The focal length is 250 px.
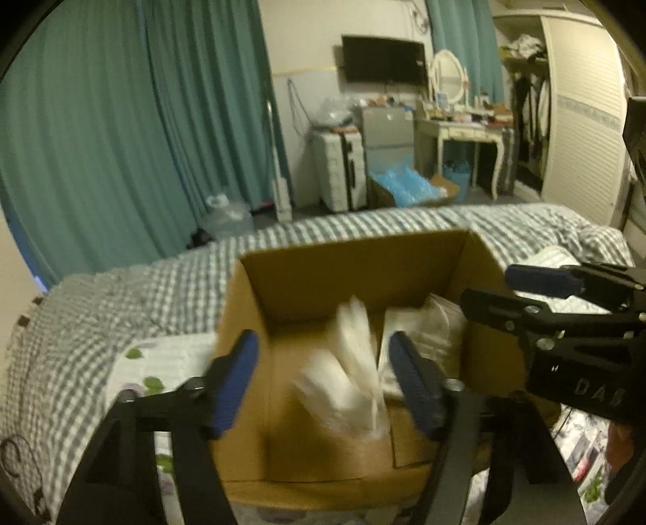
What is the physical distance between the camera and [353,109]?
146.7 centimetres

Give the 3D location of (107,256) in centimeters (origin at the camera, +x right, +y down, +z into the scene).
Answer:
(-99.4, -7.2, 84.9)

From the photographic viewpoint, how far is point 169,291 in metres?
0.363

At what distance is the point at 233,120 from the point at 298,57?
2.365ft

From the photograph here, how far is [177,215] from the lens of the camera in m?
1.660

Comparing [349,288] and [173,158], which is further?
[173,158]

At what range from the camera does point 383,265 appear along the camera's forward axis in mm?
234

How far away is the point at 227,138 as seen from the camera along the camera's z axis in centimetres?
172.0

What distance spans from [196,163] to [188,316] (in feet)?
6.307

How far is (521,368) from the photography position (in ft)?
0.440

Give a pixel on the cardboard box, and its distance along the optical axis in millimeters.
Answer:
[307,279], 240 millimeters

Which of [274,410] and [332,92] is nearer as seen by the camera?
[274,410]

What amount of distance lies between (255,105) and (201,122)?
0.454 metres

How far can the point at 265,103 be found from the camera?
1.628 metres

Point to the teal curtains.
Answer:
(121, 121)

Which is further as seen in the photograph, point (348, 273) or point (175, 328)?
point (175, 328)

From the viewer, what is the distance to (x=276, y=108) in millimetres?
1618

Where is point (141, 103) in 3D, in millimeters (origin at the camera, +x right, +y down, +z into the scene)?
(-1245, -1167, 1088)

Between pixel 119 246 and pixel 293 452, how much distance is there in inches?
50.58
